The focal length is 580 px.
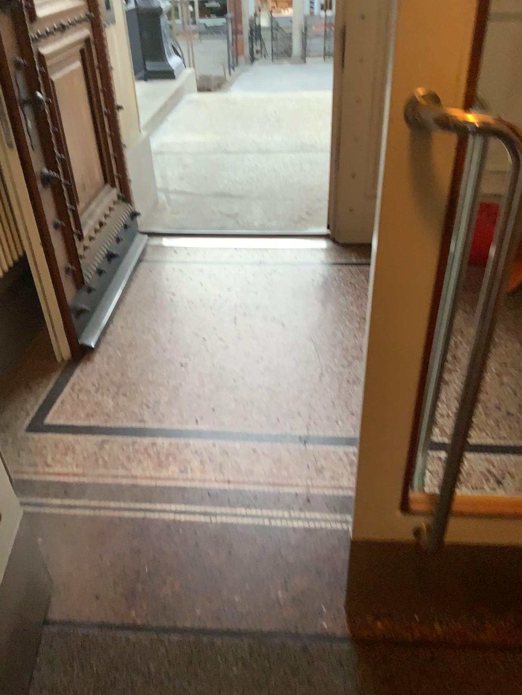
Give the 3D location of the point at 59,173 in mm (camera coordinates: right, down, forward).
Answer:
(-776, -646, 2244)

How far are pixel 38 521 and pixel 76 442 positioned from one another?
342 mm

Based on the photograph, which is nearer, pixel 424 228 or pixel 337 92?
pixel 424 228

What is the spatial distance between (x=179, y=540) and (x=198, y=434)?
0.45 m

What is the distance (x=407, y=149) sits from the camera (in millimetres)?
828

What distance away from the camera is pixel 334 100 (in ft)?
10.3

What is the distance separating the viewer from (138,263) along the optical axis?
3197 mm

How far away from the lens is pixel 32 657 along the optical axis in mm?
1413

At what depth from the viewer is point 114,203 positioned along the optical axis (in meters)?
2.98

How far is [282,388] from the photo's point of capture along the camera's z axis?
2.25 m

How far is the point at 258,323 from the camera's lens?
2643mm

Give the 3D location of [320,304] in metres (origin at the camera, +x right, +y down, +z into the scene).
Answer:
(0.29, -0.17, 2.76)

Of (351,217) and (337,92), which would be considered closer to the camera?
(337,92)

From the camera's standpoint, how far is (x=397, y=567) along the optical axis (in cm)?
145

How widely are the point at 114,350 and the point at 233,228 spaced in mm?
1377

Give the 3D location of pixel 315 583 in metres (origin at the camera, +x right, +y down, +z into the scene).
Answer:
(0.15, 0.66, 1.56)

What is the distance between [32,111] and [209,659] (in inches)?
73.6

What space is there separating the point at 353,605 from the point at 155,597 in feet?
1.72

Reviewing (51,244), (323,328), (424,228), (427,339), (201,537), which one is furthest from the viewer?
(323,328)

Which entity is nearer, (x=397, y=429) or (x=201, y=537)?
(x=397, y=429)

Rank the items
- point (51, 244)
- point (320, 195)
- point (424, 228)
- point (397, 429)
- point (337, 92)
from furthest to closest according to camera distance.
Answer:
point (320, 195)
point (337, 92)
point (51, 244)
point (397, 429)
point (424, 228)

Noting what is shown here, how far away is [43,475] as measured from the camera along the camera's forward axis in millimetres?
1910

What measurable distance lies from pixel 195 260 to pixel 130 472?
1562mm
